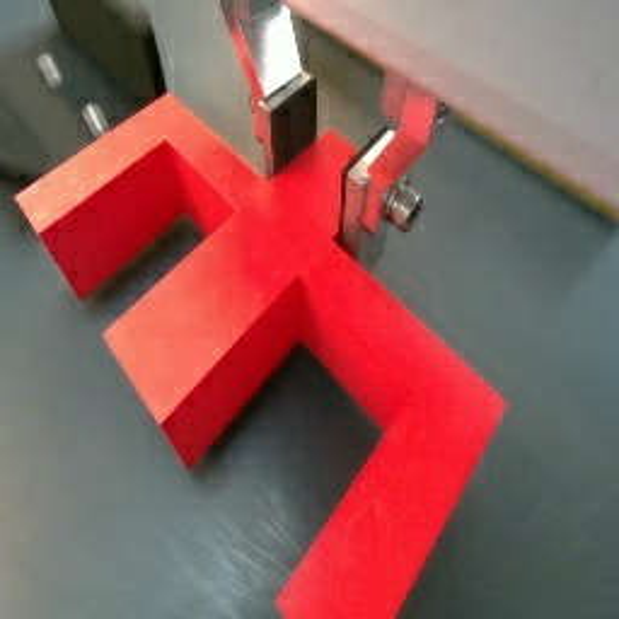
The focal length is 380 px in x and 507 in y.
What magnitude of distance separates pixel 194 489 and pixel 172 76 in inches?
7.51

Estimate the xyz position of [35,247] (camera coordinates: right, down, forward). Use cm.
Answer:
(-12.5, -2.1, 17.4)

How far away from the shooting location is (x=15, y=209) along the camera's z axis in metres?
0.184

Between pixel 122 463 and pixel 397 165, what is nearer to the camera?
pixel 397 165

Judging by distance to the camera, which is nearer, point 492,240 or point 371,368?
point 371,368

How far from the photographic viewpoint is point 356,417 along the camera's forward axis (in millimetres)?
143

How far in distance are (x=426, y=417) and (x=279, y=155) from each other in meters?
0.090

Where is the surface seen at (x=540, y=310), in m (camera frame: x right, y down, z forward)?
(0.106, 0.001, 0.166)

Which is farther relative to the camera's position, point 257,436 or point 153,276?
point 153,276

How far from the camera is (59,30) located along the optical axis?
0.240 metres

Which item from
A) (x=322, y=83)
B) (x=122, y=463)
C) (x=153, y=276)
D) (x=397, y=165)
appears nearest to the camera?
(x=397, y=165)

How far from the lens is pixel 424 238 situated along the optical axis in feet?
0.597

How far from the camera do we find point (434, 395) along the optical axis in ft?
0.357

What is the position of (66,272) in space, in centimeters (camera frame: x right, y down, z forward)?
(-9.7, -1.1, 15.4)

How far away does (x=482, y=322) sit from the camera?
16.3 cm

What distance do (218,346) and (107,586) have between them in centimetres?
6.8

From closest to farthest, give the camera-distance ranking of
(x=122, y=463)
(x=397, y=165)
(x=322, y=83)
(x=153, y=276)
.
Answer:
(x=397, y=165) < (x=122, y=463) < (x=153, y=276) < (x=322, y=83)

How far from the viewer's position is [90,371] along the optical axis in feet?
0.490

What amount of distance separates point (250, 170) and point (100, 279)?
0.242 ft

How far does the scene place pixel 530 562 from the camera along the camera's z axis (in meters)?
0.124

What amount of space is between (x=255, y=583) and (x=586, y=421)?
0.132 meters

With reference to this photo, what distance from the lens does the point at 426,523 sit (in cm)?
9.4
